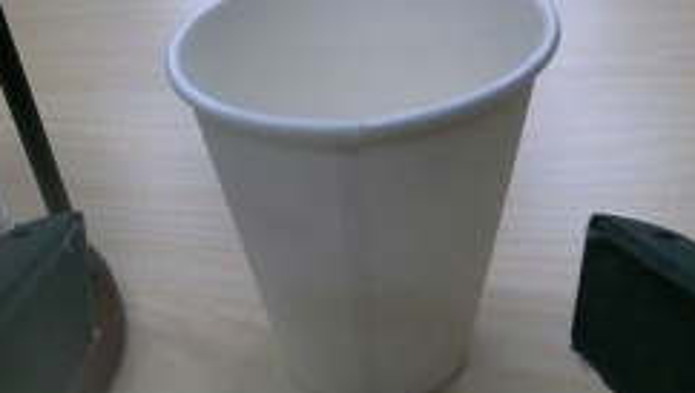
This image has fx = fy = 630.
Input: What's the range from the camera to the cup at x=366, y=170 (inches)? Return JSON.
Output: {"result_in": 4}
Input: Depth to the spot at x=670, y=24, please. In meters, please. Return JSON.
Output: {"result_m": 0.32}
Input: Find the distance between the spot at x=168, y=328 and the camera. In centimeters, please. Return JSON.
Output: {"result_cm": 18}
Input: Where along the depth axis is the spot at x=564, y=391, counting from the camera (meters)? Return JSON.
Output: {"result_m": 0.16}
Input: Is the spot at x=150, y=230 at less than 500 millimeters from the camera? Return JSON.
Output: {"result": true}
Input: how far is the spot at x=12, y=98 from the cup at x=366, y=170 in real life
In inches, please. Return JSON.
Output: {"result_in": 4}
